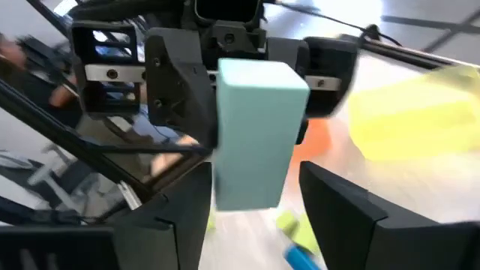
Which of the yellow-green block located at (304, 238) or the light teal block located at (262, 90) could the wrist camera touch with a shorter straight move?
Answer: the light teal block
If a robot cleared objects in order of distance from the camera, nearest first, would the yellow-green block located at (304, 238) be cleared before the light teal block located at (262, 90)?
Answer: no
